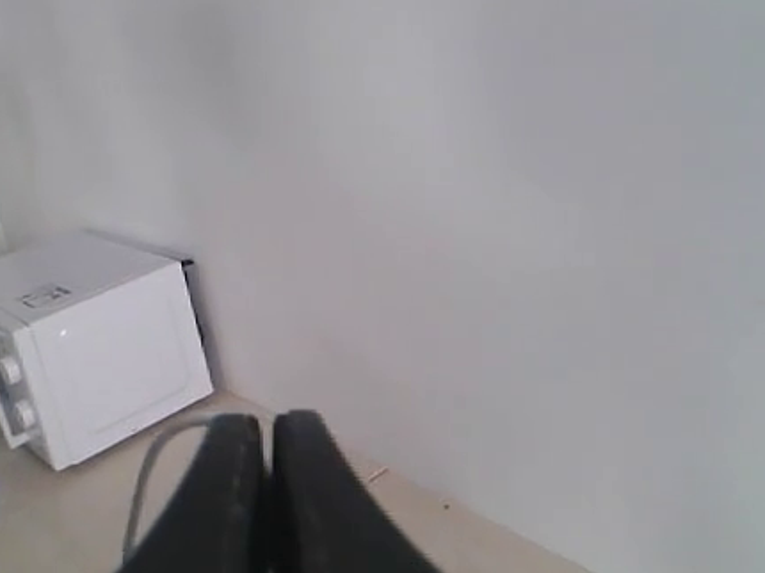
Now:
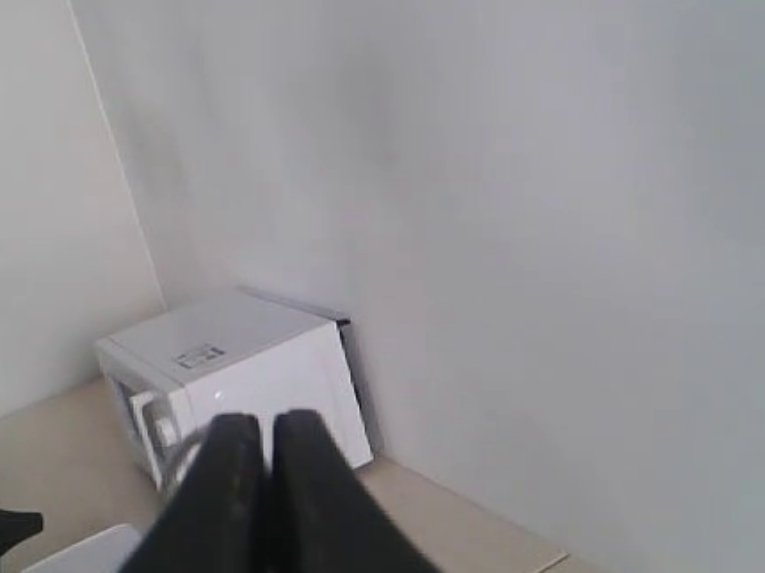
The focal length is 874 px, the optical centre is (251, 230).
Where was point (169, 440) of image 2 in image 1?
[13, 379]
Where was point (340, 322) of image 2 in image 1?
[184, 263]
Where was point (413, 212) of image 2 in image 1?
[255, 156]
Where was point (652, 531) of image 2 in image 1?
[456, 442]
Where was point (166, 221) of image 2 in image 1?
[9, 161]
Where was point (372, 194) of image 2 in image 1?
[217, 138]
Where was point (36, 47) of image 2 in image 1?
out of view
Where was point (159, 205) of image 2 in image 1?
[1, 144]
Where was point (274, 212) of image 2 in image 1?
[121, 154]
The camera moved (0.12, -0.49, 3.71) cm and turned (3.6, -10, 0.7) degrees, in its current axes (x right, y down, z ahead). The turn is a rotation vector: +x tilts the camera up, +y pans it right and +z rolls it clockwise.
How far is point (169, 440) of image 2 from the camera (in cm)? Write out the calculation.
Same point in image 1: (13, 379)
Lens distortion: small
Without the rotation = (13, 379) rotated by (-3.6, 10, -0.7) degrees = (171, 433)
Disparity in y = 433 - 440 = -7 px, too small to triangulate
Estimated depth ≈ 128.5 cm
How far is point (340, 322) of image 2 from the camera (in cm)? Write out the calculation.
Same point in image 1: (184, 263)
Lens distortion: small
Without the rotation = (184, 263) rotated by (-3.6, 10, -0.7) degrees = (338, 318)
Disparity in y = 318 - 322 = -4 px, too small to triangulate
Estimated depth ≈ 135.2 cm
